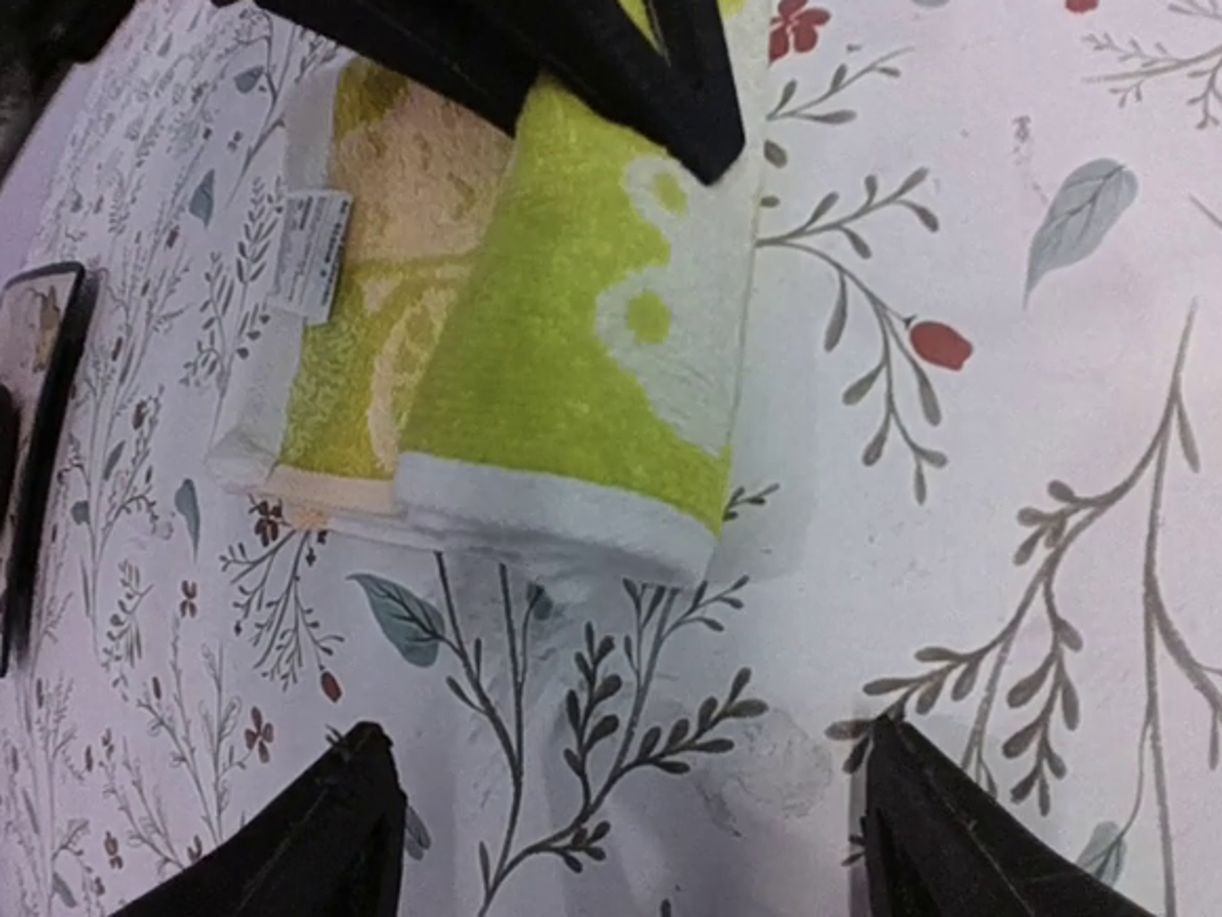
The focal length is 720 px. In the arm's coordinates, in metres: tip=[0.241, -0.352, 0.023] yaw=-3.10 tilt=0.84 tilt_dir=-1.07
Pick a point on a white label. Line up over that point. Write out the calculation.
White label: pixel (316, 213)
Spot straight below the gripper: (686, 742)
Gap right in the image ≈ -0.085 m
Gap up in the image ≈ 0.113 m
Image right, in the arm's axes = (cos(yaw), sin(yaw)) = (cos(-3.10), sin(-3.10)) = (-0.999, -0.042)
Image up, in the arm's axes = (-sin(yaw), cos(yaw)) = (0.042, -0.999)
Move = gap right * image right + gap up * image up = -0.085 * (-0.999, -0.042) + 0.113 * (0.042, -0.999) = (0.090, -0.109) m
Target = tip + move = (0.241, -0.352) + (0.090, -0.109) = (0.331, -0.461) m
Distance to move = sqrt(0.090^2 + (-0.109)^2) = 0.141 m
Lined up before the move (within 0.02 m)? 0.141 >= 0.02, so no
